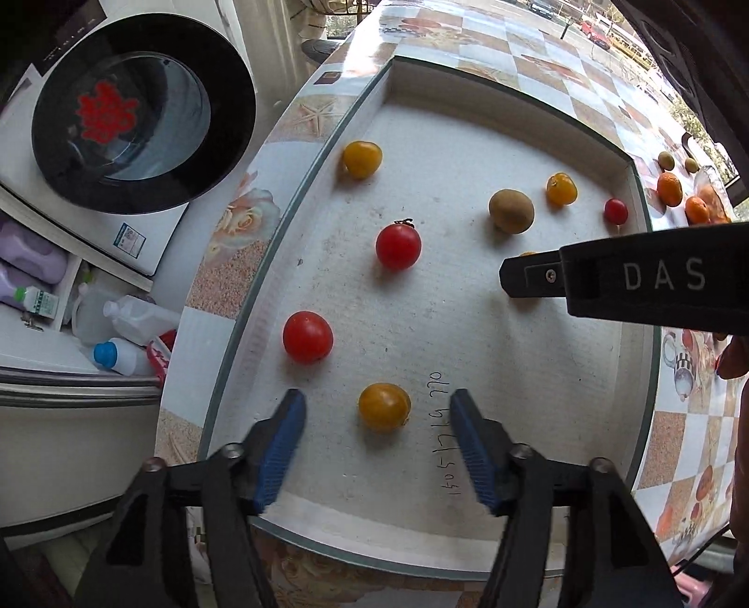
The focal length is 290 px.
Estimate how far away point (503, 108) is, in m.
0.16
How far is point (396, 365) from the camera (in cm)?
13.1
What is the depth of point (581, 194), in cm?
15.7
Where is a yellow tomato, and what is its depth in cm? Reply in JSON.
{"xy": [383, 404], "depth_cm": 11.0}
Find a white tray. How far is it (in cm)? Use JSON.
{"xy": [570, 387], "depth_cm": 12.9}
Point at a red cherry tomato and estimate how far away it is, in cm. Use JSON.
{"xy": [308, 334], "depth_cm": 11.6}
